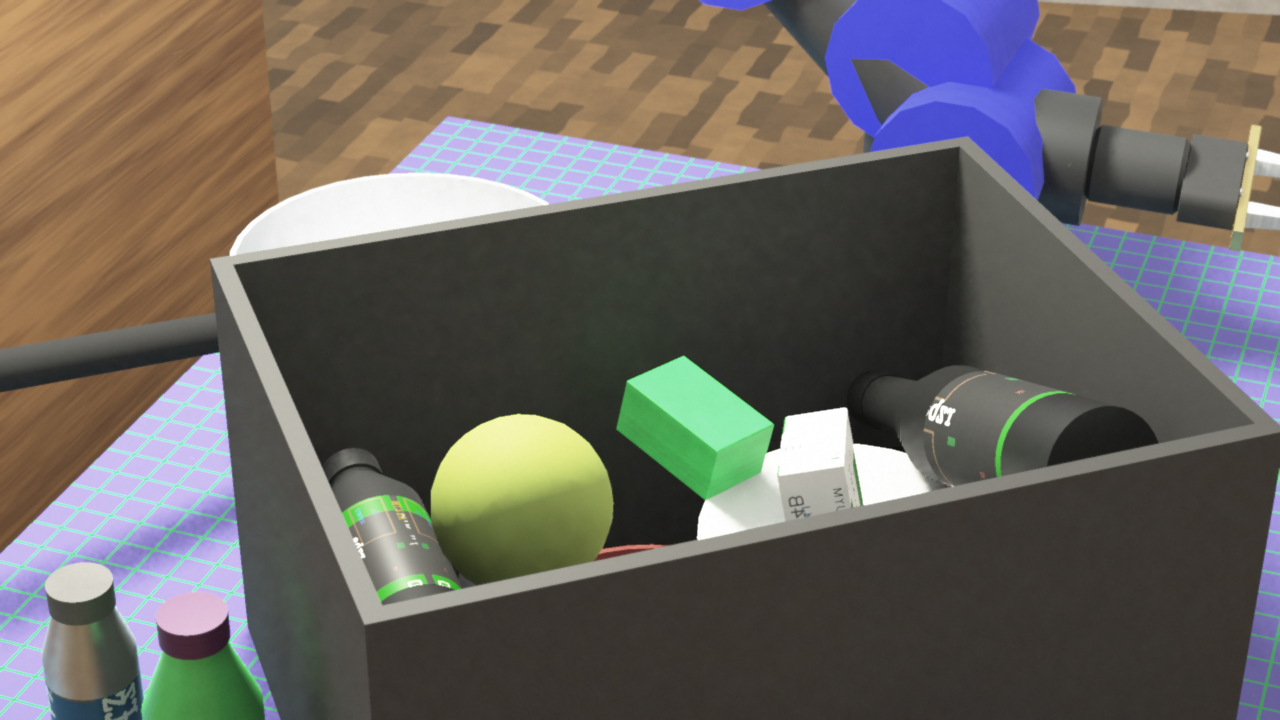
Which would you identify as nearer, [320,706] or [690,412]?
[320,706]

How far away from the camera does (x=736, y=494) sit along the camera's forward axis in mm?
1164

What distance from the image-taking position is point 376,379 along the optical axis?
3.892ft

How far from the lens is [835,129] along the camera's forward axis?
366.8 cm

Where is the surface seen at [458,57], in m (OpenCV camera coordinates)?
(-0.297, -0.495, 3.893)

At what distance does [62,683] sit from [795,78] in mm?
2861

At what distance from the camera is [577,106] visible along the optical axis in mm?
3735

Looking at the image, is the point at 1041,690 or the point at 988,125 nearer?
the point at 1041,690

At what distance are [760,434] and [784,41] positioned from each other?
2.859 m

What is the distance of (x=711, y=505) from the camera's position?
115.1 cm

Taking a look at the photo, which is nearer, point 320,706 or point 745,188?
point 320,706

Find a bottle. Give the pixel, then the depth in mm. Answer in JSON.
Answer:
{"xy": [990, 423], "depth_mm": 1098}

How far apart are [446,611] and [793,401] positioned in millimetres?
420

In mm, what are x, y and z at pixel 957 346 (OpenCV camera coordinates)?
(171, -7, 1284)

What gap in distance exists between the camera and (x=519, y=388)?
1219mm

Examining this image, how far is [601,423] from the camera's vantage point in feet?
4.093

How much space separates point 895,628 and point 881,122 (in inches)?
20.00

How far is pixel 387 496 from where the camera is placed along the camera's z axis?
43.97 inches
